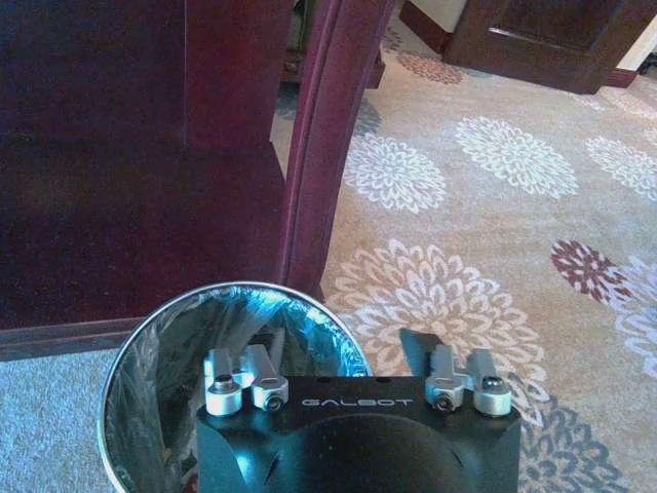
checking depth order, the spot at (x=229, y=43) or the spot at (x=601, y=260) nearer the camera? Tell me briefly.
Answer: Going with the spot at (x=229, y=43).
How far is the spot at (x=552, y=159) from where the picture was taken? Tell me briefly.
Answer: 1.395 m, roughly.
Is the spot at (x=455, y=65) nearer the camera than the spot at (x=271, y=51), or is it the reverse? Tell me briefly.
Answer: Looks like the spot at (x=271, y=51).
Guess how far the spot at (x=501, y=182) is from the lens. Tell me briefly.
Answer: Close to 1.190 m.
I want to know how far the spot at (x=267, y=244) is from the camera. Tell me briefly.
Answer: 0.703 m or so.
